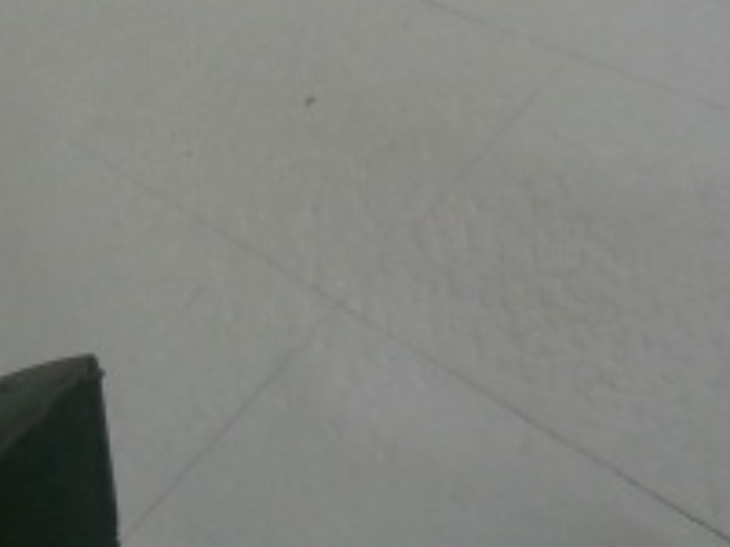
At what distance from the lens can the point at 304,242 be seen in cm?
18.8

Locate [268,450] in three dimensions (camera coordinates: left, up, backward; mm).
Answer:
(19, -35, -158)

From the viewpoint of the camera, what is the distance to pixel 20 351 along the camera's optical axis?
0.19m

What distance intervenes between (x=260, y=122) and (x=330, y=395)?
3.40 inches

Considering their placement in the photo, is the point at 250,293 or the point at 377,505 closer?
the point at 377,505

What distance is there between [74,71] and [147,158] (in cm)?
5.0

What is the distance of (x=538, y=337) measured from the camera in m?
0.16

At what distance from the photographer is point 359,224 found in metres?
0.19

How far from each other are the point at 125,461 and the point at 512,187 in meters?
0.10

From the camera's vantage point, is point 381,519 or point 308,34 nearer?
point 381,519

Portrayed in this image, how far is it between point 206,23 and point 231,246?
8.9 cm

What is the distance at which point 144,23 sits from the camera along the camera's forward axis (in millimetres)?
253

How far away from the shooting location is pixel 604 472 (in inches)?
5.55

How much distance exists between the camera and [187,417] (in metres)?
0.17

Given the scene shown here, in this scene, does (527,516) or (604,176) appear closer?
(527,516)

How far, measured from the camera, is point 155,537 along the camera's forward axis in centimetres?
15.2

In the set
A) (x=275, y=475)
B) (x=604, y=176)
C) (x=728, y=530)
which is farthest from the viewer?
(x=604, y=176)

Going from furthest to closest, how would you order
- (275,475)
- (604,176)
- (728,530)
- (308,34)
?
(308,34), (604,176), (275,475), (728,530)

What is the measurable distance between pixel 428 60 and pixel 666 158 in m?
0.07

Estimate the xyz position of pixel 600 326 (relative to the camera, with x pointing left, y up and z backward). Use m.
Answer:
(-0.048, -0.011, -0.159)

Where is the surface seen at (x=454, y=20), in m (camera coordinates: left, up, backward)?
(-0.025, 0.070, -0.226)

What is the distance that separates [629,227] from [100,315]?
0.12 m

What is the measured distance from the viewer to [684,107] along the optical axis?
0.623 feet
